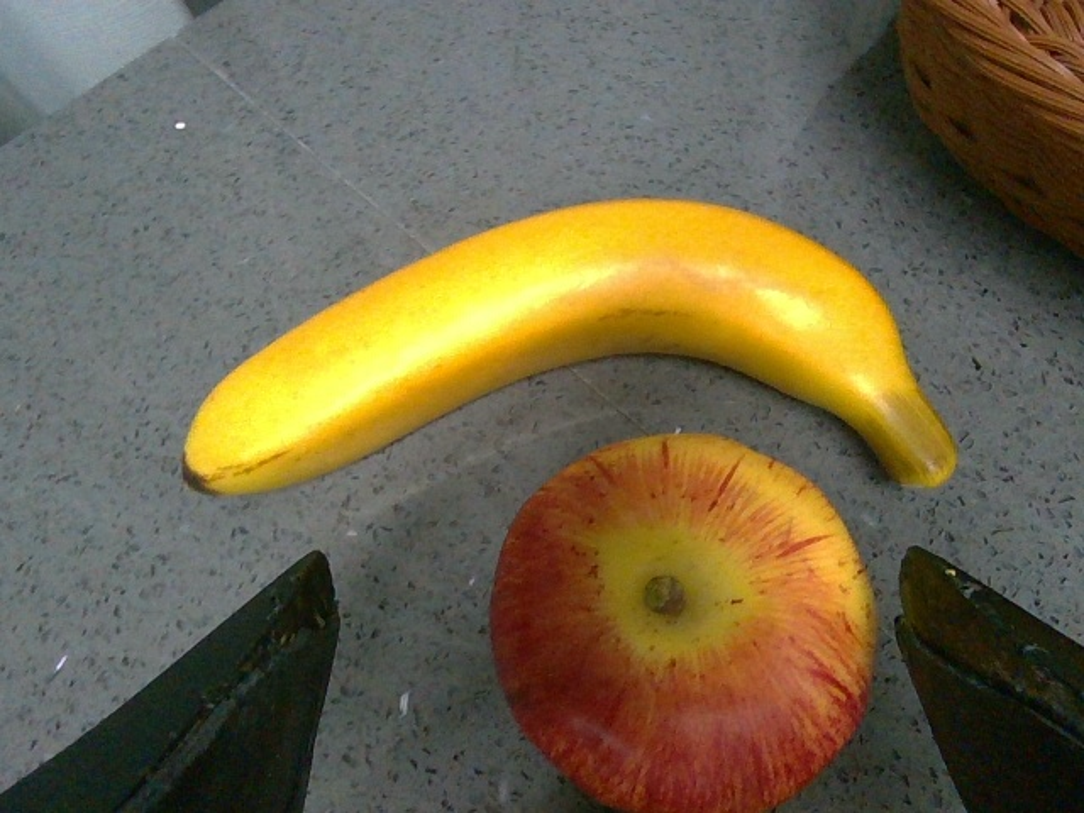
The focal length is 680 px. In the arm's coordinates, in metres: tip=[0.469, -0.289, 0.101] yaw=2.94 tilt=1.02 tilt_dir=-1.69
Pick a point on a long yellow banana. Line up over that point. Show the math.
Long yellow banana: at (683, 278)
Spot straight below the gripper: (602, 573)
Error right in the image ≈ 0.021 m
Error up in the image ≈ 0.076 m
Image right, in the arm's axes = (cos(yaw), sin(yaw)) = (cos(2.94), sin(2.94)) = (-0.980, 0.200)
Image up, in the arm's axes = (-sin(yaw), cos(yaw)) = (-0.200, -0.980)
Move = error right × image right + error up × image up = 0.021 × (-0.980, 0.200) + 0.076 × (-0.200, -0.980) = (-0.036, -0.070) m
Target = tip + move = (0.469, -0.289) + (-0.036, -0.070) = (0.433, -0.359) m
Distance to move = √((-0.036)² + (-0.070)²) = 0.079 m
Already lined up (within 0.02 m)? 0.079 ≥ 0.02, so no
